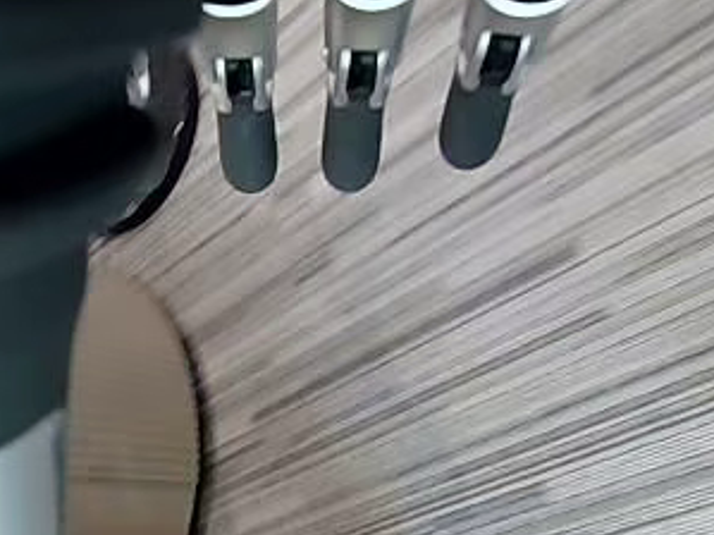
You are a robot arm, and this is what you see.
Q: whats closer to the camera the spot at pixel (x=705, y=189) or the spot at pixel (x=364, y=366)
A: spot at pixel (x=705, y=189)
Q: Pick the farther one: the spot at pixel (x=192, y=366) or the spot at pixel (x=142, y=433).
A: spot at pixel (x=192, y=366)
Q: distance camera the spot at pixel (x=345, y=354)
In m, please. Digits only.
A: 0.823
Q: Work out how far the spot at pixel (x=376, y=337) is from the camera's viewpoint. In m, please. Digits only.
A: 0.807
Q: Estimate how far from the lens the spot at pixel (x=509, y=302) is. In m, please. Digits only.
A: 0.740
Q: What's the straight distance from the spot at pixel (x=345, y=354) over to the spot at pixel (x=705, y=189), in m? Digits only.
A: 0.354
Q: The spot at pixel (x=142, y=433) is how far from the spot at pixel (x=364, y=366), in m? Digits only.
A: 0.258
